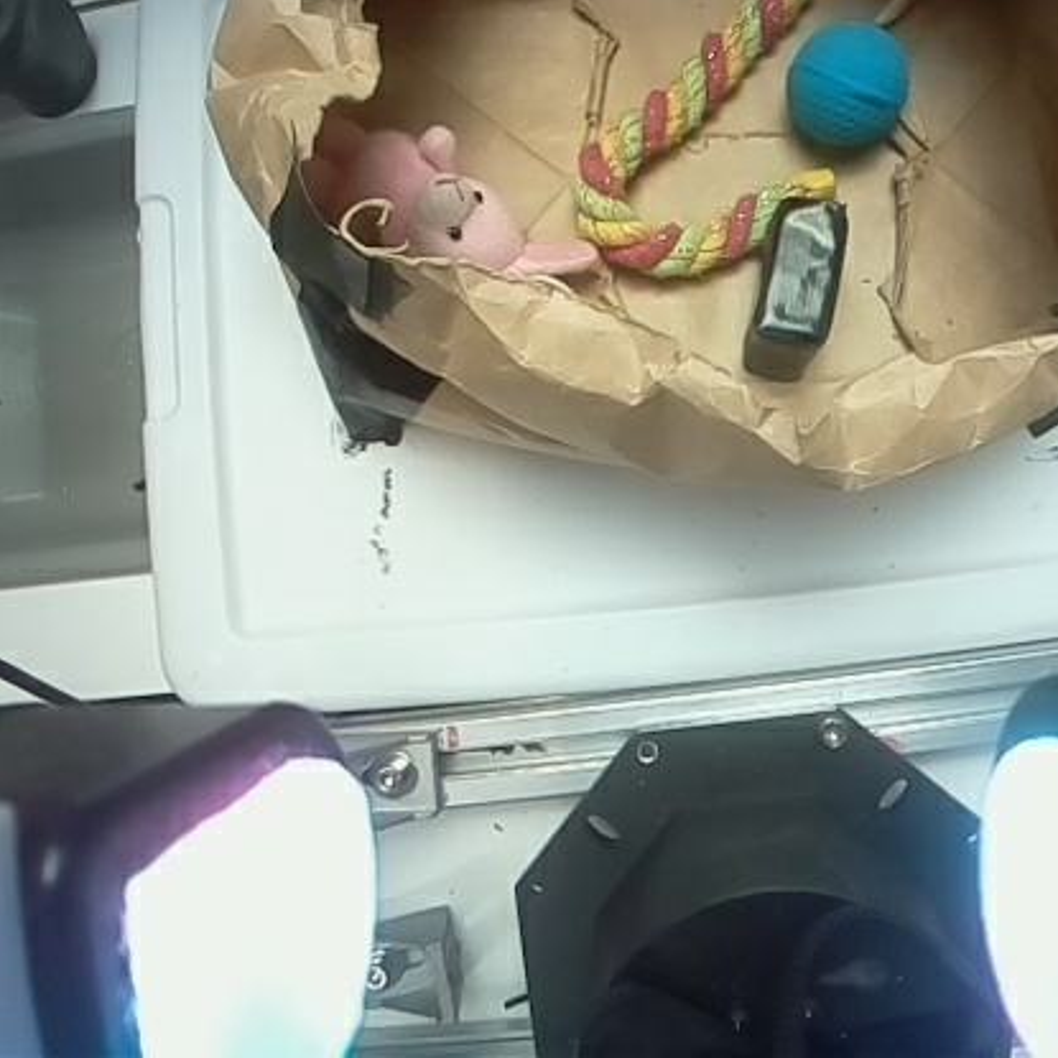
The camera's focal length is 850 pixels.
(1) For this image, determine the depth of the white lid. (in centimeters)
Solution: about 28.3 cm
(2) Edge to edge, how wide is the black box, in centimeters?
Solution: about 2.3 cm
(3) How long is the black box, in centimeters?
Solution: about 5.9 cm
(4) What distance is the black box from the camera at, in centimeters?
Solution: about 26.5 cm
